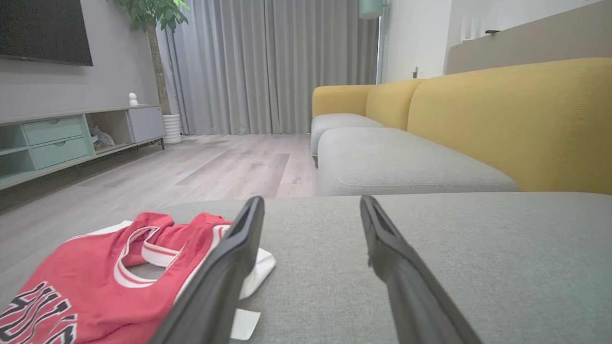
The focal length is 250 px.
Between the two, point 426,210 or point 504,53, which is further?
point 504,53

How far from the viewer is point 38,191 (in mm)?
1603

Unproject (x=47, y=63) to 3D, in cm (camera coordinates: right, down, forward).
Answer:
(-199.9, -84.1, 184.5)

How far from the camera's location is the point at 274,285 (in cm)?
25.9

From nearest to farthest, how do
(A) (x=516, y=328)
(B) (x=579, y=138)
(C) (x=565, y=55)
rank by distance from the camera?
(A) (x=516, y=328) → (B) (x=579, y=138) → (C) (x=565, y=55)

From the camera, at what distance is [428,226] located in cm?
35.7

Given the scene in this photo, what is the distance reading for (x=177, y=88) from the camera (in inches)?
142.34

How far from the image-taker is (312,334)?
0.204 metres

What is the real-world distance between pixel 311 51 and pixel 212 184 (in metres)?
2.637

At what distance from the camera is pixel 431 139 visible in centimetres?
131.1

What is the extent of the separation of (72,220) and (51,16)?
5.531ft

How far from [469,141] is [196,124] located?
3.649 metres

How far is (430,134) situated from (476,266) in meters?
1.206

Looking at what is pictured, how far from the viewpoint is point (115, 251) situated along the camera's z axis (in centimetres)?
30.7

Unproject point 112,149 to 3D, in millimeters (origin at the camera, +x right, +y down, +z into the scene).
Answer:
(-1630, -187, 2062)

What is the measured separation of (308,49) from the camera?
3.480m

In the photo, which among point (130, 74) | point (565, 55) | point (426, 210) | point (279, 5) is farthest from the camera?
point (279, 5)

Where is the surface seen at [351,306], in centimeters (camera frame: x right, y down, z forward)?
(4.4, 13.1, 22.9)

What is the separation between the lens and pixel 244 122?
147.19 inches

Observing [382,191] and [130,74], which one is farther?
[130,74]

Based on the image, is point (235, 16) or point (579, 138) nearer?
point (579, 138)

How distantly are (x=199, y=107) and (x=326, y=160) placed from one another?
3.282 meters

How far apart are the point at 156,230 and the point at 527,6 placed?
204.9 cm
